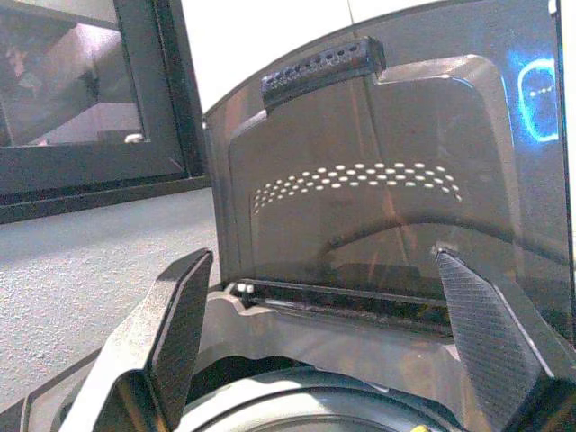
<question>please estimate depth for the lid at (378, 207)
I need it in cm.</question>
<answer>Along the camera's viewing axis, the lid at (378, 207) is 38.3 cm out.</answer>
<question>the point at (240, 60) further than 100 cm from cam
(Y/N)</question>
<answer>N</answer>
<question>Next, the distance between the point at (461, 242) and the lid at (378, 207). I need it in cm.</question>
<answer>A string stretched from the point at (461, 242) to the lid at (378, 207) would measure 8.8 cm.</answer>
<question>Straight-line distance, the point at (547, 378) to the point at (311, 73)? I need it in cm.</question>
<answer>The straight-line distance between the point at (547, 378) and the point at (311, 73) is 37.4 cm.</answer>
